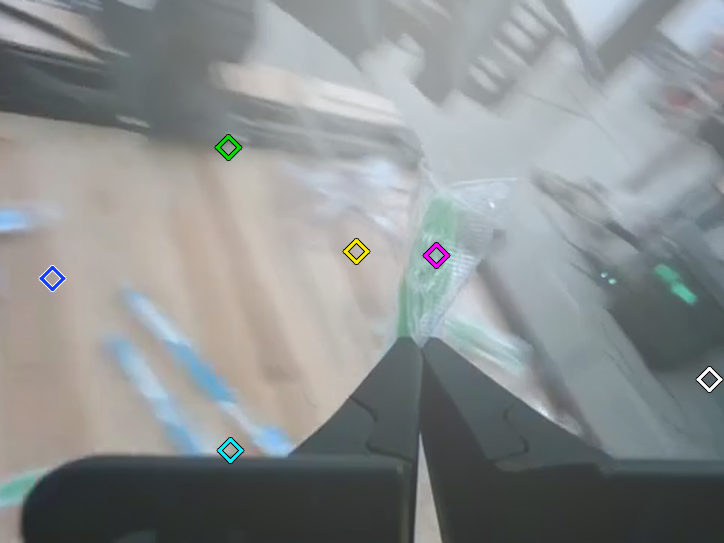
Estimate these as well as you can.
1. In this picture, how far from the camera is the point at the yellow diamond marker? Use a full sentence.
The distance from the camera to the point at the yellow diamond marker is 22.5 in.
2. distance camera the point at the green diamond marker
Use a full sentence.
The distance from the camera to the point at the green diamond marker is 22.0 in.
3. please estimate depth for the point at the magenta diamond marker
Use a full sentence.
The distance from the camera to the point at the magenta diamond marker is 4.3 in.
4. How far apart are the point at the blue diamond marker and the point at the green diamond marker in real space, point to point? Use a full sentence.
The actual distance between the point at the blue diamond marker and the point at the green diamond marker is close to 10.0 in.
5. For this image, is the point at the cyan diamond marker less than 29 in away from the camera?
yes
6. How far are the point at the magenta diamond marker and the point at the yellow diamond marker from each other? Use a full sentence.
The point at the magenta diamond marker and the point at the yellow diamond marker are 18.2 in apart.
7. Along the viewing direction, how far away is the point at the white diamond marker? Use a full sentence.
From the lens, the point at the white diamond marker is about 115.6 in away.
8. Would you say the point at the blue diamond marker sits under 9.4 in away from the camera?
no
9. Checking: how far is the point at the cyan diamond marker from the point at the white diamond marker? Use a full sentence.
From the point at the cyan diamond marker to the point at the white diamond marker it is 135.7 in.
